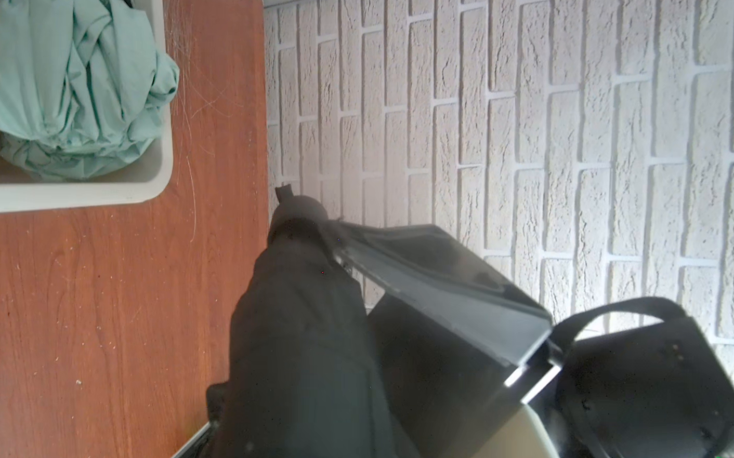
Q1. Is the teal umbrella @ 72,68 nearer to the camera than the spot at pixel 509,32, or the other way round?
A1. the teal umbrella @ 72,68

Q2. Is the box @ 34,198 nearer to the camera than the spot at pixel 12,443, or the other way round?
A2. the box @ 34,198

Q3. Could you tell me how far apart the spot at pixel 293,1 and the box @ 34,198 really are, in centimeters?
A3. 71.8 cm

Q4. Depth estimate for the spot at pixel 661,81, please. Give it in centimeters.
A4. 61.5 cm

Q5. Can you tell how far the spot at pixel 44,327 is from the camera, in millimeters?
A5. 275 mm

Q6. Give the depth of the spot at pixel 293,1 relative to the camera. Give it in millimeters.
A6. 723 mm

